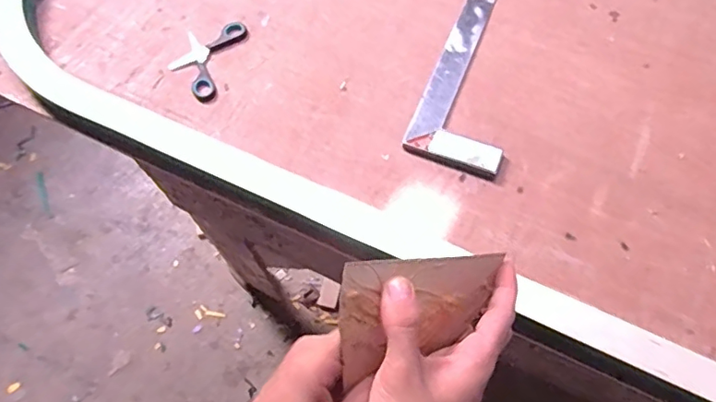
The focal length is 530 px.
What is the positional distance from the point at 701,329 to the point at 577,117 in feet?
0.98

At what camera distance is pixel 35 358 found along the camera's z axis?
57.60 inches

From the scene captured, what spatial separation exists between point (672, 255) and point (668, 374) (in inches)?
6.19

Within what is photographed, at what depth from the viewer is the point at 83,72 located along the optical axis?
2.531 feet

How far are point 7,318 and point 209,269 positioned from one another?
1.852ft

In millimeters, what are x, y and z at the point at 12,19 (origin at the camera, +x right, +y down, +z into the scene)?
(-468, -246, 766)

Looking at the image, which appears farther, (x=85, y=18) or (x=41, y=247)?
(x=41, y=247)

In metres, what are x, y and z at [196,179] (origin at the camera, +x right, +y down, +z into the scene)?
(-0.196, -0.026, 0.664)

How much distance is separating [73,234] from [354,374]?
1557 millimetres

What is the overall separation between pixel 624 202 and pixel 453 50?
1.009 feet

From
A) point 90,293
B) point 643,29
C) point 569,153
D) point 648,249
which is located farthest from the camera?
point 90,293

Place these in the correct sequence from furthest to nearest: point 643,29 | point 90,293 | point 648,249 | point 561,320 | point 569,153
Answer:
point 90,293 → point 643,29 → point 569,153 → point 648,249 → point 561,320

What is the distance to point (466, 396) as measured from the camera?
0.31m

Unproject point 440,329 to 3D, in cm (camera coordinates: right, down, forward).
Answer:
(5.8, 8.9, 36.5)

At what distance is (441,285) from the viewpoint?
34.6 cm

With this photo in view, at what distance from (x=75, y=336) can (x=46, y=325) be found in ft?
0.30

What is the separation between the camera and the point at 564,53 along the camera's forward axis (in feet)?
2.42

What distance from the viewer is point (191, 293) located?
60.50 inches

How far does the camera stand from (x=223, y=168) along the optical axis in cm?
64.5

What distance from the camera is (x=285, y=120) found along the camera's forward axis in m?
0.71

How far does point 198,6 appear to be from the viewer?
0.82 metres

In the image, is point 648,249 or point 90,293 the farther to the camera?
point 90,293

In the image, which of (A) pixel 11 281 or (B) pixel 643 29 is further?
(A) pixel 11 281
